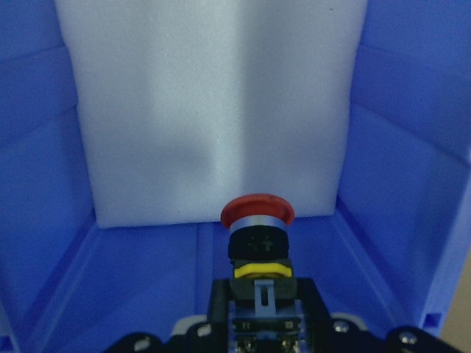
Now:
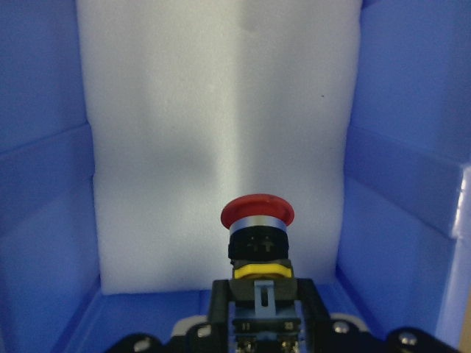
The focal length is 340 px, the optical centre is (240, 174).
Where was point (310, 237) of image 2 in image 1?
[311, 173]
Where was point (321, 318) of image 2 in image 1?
on the gripper
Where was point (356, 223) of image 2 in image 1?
[360, 153]
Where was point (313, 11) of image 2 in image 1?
out of view
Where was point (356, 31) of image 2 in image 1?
out of view
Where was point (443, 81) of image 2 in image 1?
out of view
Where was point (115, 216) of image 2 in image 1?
[109, 147]
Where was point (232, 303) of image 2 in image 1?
on the gripper
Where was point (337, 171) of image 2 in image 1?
[341, 102]
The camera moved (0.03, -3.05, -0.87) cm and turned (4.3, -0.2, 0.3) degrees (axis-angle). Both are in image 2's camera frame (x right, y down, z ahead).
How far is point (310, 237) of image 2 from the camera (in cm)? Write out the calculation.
Same point in image 1: (311, 173)
Lens distortion: small
Corrected for the turn = (311, 173) rotated by (-4.3, 0.2, -0.3) degrees = (312, 198)
Disparity in y = 198 - 237 = -39 px
Pixels from centre = 198 - 174 = 24 px
Depth = (focal length * move down - pixels from centre * move ahead) / disparity = (340 * (-3.05) - 24 * (-0.87)) / (-39) = (-1037 - (-20.88)) / (-39) = -1016.12 / (-39) = 26.1 cm
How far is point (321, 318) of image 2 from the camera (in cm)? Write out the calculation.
Same point in image 1: it moves with the camera, so can't triangulate
Depth: about 12.1 cm
